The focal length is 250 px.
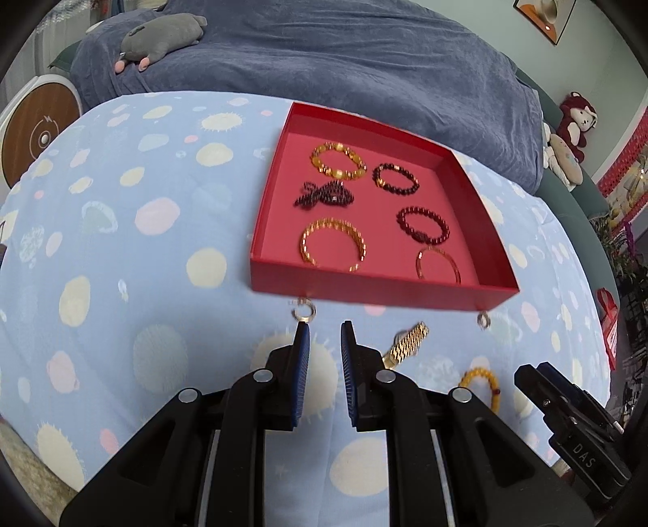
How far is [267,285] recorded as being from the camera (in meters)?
0.169

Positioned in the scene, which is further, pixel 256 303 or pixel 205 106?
pixel 205 106

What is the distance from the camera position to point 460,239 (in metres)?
0.277

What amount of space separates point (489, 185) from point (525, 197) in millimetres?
182

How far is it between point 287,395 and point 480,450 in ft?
0.205

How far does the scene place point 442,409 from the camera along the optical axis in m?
0.066

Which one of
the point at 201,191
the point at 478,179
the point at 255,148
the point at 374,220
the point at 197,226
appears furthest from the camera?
the point at 478,179

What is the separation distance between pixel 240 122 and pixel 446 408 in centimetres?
38.5

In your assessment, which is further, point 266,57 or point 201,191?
point 266,57

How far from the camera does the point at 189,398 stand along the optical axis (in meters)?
0.064

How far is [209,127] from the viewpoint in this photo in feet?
0.935

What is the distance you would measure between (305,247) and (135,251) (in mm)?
151

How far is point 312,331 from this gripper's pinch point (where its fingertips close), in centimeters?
4.9

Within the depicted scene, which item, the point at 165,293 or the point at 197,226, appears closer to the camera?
the point at 165,293

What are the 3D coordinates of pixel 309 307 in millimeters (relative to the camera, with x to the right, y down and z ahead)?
(-11, 33, 185)

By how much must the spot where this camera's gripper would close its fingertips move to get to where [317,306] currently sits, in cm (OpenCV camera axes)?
(-0.5, -0.2, 5.8)

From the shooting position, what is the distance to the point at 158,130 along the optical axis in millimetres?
262

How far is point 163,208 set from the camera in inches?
7.81

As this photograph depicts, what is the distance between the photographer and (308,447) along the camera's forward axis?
0.429ft

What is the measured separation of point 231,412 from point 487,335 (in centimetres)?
25.1

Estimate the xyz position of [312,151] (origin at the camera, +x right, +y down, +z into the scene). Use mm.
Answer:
(-16, -143, 294)

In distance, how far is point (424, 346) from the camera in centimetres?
19.1

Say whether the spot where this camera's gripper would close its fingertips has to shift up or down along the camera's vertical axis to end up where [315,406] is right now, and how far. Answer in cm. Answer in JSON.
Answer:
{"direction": "down", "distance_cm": 6.1}

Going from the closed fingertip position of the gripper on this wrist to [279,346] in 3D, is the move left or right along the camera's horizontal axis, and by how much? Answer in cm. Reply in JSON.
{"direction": "left", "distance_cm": 3.1}

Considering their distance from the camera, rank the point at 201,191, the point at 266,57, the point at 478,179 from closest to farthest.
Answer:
the point at 201,191 → the point at 478,179 → the point at 266,57

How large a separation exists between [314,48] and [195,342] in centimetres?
119.5

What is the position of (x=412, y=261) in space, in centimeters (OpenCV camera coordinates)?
(8.7, -0.2, 23.6)
